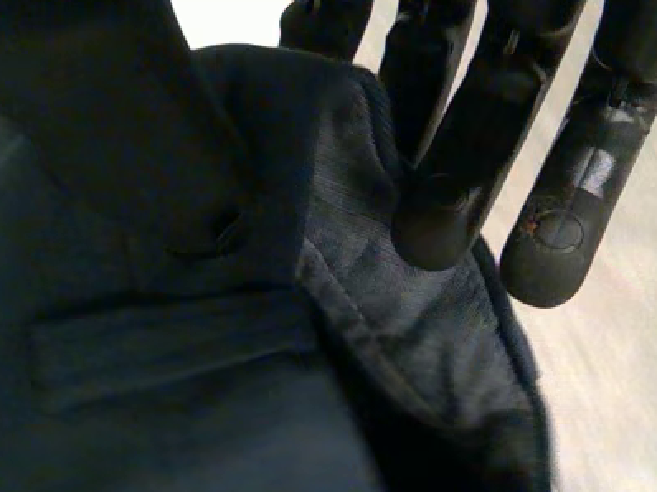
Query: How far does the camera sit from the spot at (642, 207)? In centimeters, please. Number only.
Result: 56.9
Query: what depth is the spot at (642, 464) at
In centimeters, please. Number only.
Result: 55.6
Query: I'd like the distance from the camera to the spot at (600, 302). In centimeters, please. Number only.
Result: 58.2
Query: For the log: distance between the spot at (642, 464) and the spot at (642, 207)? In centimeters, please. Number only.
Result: 22.8
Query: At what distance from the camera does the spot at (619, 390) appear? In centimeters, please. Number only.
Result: 57.0
